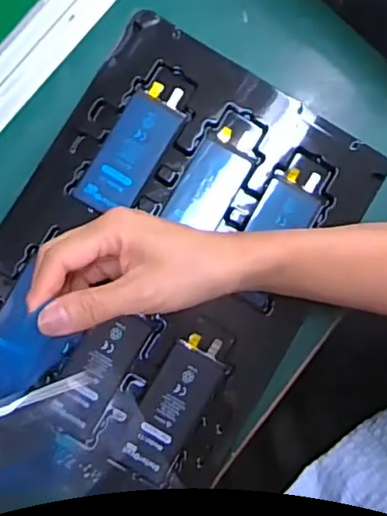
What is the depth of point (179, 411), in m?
0.423
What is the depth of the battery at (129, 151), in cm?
44.1
